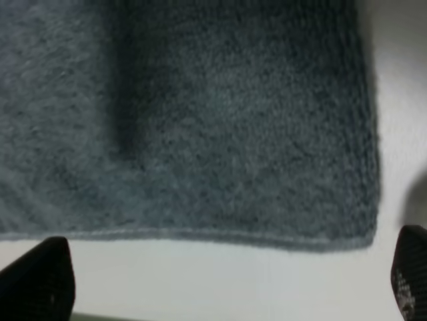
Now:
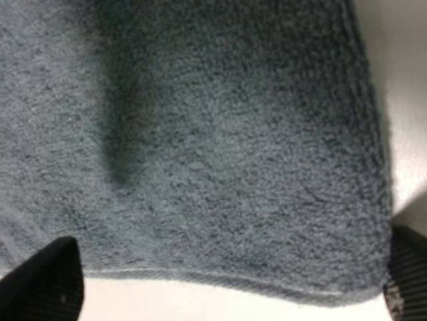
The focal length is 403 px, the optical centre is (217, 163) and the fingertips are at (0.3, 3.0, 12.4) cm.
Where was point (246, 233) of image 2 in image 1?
[236, 191]
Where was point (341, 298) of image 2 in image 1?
[330, 245]
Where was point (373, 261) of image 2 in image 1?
[359, 213]
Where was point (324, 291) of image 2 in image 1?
[313, 239]
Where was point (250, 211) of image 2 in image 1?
[240, 168]
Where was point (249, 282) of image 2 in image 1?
[240, 237]
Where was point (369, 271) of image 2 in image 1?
[355, 221]
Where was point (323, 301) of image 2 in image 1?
[313, 248]
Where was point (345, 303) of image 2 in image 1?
[333, 250]
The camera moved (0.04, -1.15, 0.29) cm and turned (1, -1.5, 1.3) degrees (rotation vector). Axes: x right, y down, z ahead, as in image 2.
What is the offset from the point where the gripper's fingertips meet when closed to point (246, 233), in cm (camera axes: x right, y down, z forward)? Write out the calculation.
Same point in image 1: (236, 191)
Lens distortion: small
Corrected for the turn = (236, 191) rotated by (-1, 1.5, -1.3) degrees = (247, 198)
Shift in y = 198 - 233 = -35 px
Pixels from centre = 198 - 163 = 35 px
Depth = (focal length * move down - pixels from centre * move ahead) / shift = (403 * (-1.15) - 35 * 0.29) / (-35) = (-463.45 - 10.15) / (-35) = -473.6 / (-35) = 13.5 cm
Right of the camera = (x - centre x) * depth / focal length = (246 - 217) * 13.5 / 403 = 1.0 cm
Down from the camera = (y - centre y) * depth / focal length = (233 - 163) * 13.5 / 403 = 2.3 cm
From the fingertips = (right, down, depth) - fingertips = (1.0, 2.3, 13.5) - (0.3, 3.0, 12.4) = (0.7, -0.7, 1.1) cm
Is that point where the fingertips would close? maybe
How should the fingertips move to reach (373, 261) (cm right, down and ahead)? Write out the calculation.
Same point in image 1: (359, 213)
Lens distortion: small
Corrected for the turn = (359, 213) rotated by (-1, 1.5, -1.3) degrees = (373, 217)
Shift in y = 217 - 261 = -44 px
Pixels from centre = 217 - 163 = 54 px
Depth = (focal length * move down - pixels from centre * move ahead) / shift = (403 * (-1.15) - 54 * 0.29) / (-44) = (-463.45 - 15.66) / (-44) = -479.11 / (-44) = 10.9 cm
Right of the camera = (x - centre x) * depth / focal length = (373 - 217) * 10.9 / 403 = 4.2 cm
Down from the camera = (y - centre y) * depth / focal length = (261 - 163) * 10.9 / 403 = 2.7 cm
From the fingertips = (right, down, depth) - fingertips = (4.2, 2.7, 10.9) - (0.3, 3.0, 12.4) = (3.9, -0.3, -1.5) cm
Is that point where the fingertips would close? maybe
